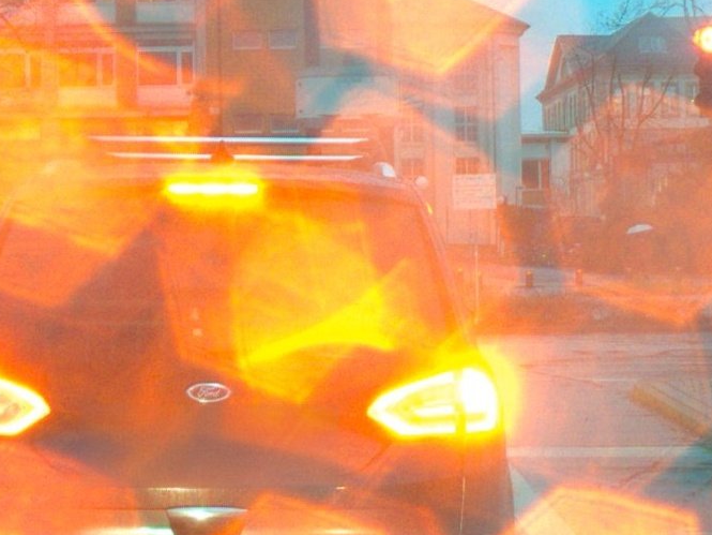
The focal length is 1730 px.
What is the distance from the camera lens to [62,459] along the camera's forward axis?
467 cm

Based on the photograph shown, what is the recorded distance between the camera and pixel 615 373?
41.7 feet

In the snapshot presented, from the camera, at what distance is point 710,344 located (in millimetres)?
12607

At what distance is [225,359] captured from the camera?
186 inches

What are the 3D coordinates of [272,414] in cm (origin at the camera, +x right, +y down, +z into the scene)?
(-23, 38, 468)

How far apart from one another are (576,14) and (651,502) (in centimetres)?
492

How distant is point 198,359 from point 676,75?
8493 mm

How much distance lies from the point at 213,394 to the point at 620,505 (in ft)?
27.1

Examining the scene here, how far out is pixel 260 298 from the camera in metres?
4.69

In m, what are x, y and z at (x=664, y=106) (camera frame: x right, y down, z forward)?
(2.25, -1.12, 12.63)

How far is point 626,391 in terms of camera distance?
499 inches

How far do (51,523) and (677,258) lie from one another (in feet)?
28.5

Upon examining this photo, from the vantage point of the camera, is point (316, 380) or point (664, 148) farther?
point (664, 148)

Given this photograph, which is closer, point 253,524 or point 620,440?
point 253,524

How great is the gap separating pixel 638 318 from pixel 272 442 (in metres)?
8.31

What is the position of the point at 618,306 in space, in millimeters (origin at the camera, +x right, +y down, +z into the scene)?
(1920, 269, 12679)

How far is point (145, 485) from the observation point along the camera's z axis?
4676mm

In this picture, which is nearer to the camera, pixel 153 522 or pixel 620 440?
pixel 153 522

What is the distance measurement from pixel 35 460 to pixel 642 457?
27.8 ft

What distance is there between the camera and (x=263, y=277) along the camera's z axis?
15.5 ft

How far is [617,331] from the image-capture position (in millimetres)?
12720
